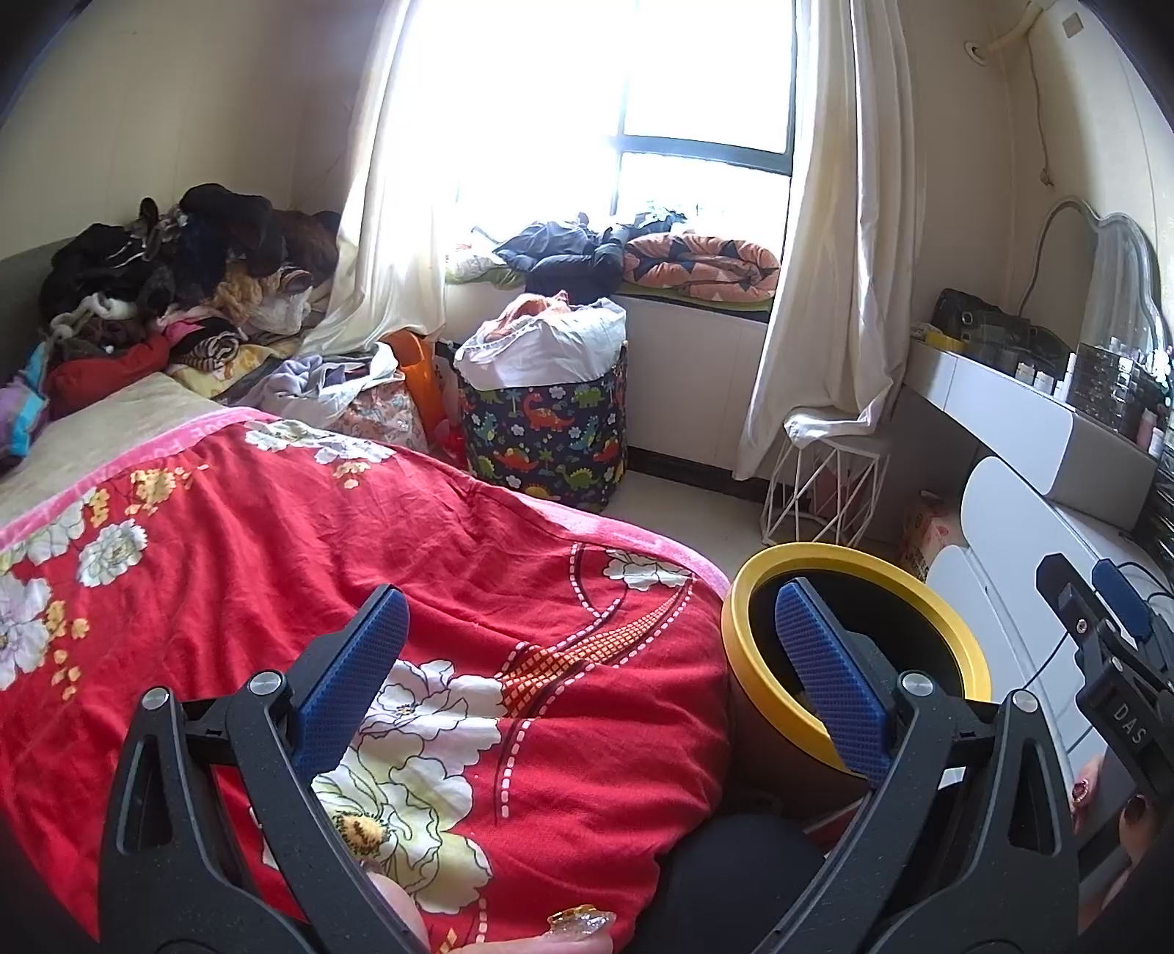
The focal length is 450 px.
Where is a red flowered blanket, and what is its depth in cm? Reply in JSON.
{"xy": [540, 743], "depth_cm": 22.6}
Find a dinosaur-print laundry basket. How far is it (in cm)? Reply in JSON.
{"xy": [556, 442], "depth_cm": 127.0}
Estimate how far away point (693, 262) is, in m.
1.39
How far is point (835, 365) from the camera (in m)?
1.19
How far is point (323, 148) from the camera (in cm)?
158.5
